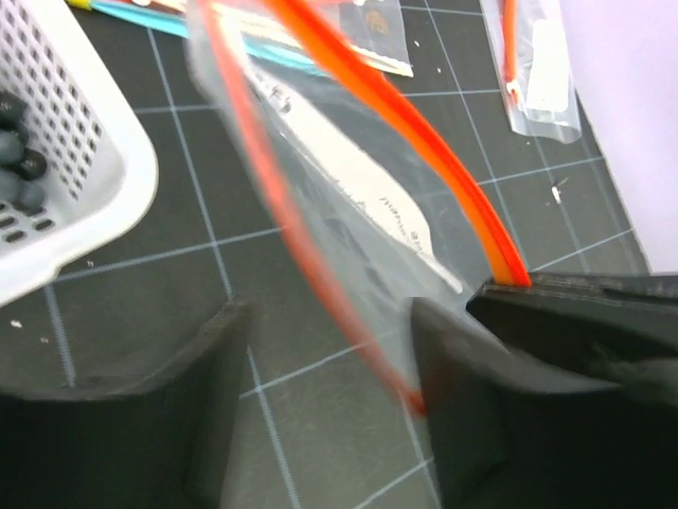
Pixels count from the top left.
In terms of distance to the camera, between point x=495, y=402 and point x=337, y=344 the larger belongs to point x=337, y=344.
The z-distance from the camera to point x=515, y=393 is 0.064 meters.
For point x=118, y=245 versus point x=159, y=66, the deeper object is point x=159, y=66.
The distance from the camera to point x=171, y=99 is 0.311 meters.
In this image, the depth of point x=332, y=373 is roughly 0.318 meters.
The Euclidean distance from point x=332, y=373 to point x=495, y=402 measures 0.258 meters.
